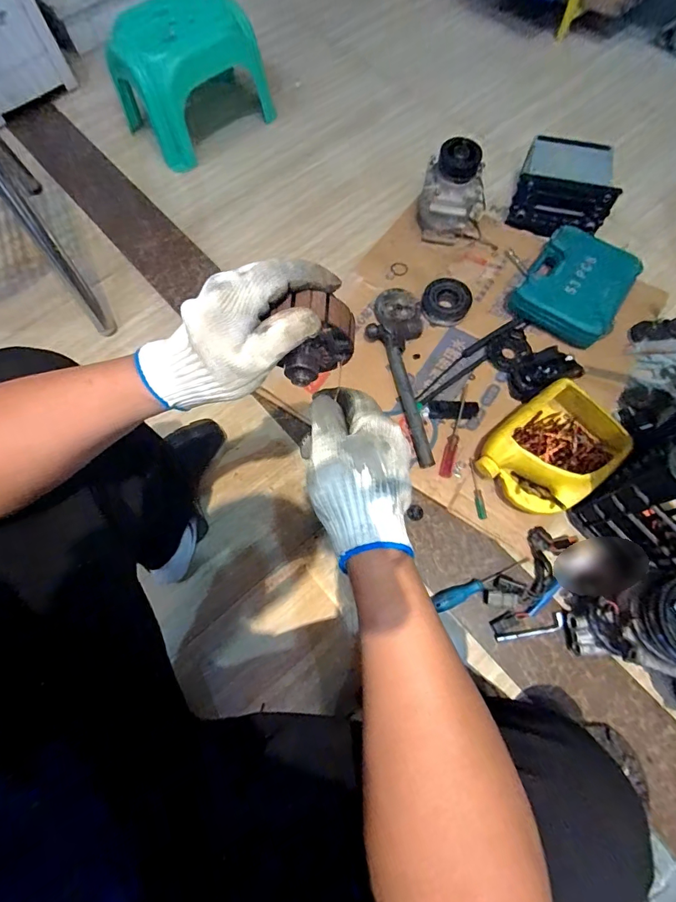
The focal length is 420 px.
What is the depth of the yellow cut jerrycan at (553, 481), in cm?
76.7
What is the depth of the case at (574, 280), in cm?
93.2
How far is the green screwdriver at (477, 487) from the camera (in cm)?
77.9
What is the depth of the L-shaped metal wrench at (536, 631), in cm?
71.7
